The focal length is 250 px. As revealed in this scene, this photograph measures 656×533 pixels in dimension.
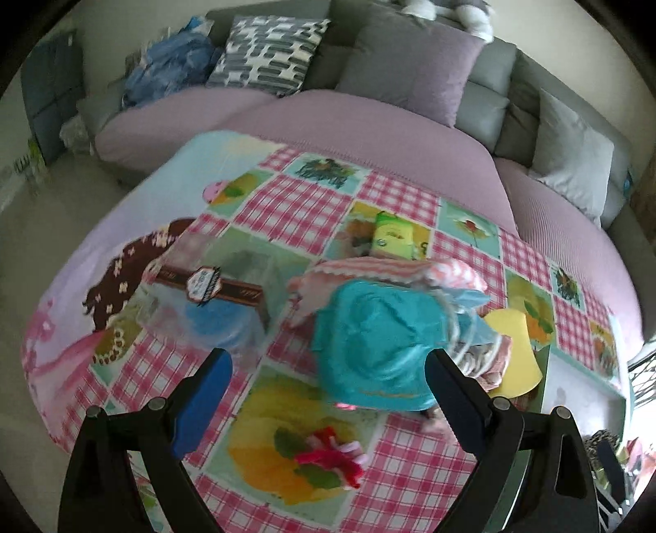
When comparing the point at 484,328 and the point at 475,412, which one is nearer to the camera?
the point at 475,412

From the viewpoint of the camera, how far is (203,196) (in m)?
0.316

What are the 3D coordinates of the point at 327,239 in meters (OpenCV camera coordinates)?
(0.001, -0.050, 0.294)

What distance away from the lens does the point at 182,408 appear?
0.065 metres

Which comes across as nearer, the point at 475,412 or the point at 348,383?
the point at 475,412

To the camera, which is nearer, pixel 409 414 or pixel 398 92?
pixel 409 414

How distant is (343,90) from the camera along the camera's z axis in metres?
0.674

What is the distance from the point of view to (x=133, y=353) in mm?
192

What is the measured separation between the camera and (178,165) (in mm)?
355

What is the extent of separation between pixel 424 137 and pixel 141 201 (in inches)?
24.84

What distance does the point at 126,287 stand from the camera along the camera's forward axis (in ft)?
0.743

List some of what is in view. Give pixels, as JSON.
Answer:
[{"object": "brown band", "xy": [209, 291]}]

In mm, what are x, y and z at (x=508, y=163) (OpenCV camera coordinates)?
(645, -422, 650)

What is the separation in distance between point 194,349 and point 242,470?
11.8cm

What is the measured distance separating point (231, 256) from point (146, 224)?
15.1 cm

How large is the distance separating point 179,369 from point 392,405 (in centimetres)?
18.9

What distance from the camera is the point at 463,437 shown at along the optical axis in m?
0.068

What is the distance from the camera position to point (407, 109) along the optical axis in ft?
2.095
